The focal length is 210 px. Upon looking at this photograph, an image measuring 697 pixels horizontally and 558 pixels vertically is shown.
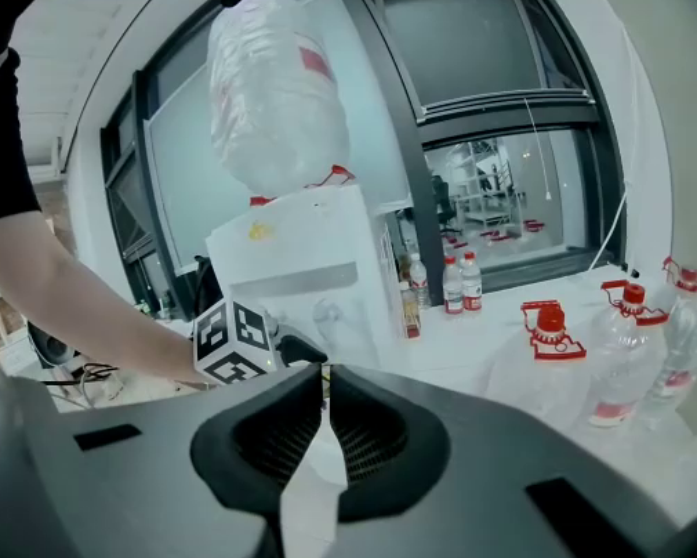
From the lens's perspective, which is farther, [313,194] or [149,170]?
[149,170]

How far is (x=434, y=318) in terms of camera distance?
2.588ft

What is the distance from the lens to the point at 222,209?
3.510 feet

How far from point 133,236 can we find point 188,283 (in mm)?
949

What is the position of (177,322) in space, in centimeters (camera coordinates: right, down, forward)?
(-146.0, 41.5, 145.4)

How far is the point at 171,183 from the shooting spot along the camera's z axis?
111.2 centimetres

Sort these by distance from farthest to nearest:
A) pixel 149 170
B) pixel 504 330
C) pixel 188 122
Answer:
1. pixel 149 170
2. pixel 188 122
3. pixel 504 330

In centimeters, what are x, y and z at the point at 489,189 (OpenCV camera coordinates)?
(83.8, -49.7, 104.9)

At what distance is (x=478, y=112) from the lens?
60.6 centimetres

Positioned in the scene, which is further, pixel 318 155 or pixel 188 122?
pixel 188 122

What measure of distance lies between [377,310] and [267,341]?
0.518 ft

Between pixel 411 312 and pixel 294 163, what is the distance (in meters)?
0.56

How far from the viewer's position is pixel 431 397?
7.0 centimetres

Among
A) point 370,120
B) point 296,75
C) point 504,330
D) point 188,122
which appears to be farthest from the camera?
point 188,122

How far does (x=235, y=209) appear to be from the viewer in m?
1.05

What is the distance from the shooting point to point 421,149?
0.69 meters

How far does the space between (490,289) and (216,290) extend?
55.60 inches

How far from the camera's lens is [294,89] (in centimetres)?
25.6

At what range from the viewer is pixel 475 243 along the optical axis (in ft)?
4.18

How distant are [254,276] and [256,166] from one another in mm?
189

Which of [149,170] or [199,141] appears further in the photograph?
[149,170]

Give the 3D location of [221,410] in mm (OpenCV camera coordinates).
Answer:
(-39, 43, 54)

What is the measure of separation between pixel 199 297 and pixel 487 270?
152.4 centimetres
